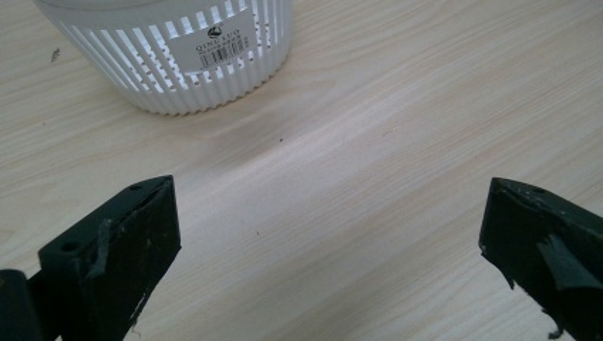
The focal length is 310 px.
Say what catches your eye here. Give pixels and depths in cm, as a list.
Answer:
- white basket (177, 58): 17.7 cm

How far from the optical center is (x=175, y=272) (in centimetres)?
18.0

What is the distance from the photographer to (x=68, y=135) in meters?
0.223

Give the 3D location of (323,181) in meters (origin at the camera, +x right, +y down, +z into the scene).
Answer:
(0.015, 0.007, 0.206)

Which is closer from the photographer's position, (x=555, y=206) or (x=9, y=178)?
(x=555, y=206)

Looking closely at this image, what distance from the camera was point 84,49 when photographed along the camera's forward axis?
0.174m

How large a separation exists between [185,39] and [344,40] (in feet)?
0.470

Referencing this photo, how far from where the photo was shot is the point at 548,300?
0.230ft

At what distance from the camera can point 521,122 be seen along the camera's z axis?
224 millimetres

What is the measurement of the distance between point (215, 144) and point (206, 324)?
4.53 inches

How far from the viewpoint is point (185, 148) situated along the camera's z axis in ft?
0.712

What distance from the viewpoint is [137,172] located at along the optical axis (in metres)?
0.209

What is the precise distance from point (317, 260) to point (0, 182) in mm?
219

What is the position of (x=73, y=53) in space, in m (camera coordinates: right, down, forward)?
(-0.193, -0.100, 0.259)

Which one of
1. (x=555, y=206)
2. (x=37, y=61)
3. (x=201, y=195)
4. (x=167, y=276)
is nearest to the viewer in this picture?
(x=555, y=206)

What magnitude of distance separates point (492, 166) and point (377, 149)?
0.079m

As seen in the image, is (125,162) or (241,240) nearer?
(241,240)

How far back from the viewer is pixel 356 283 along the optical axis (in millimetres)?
178
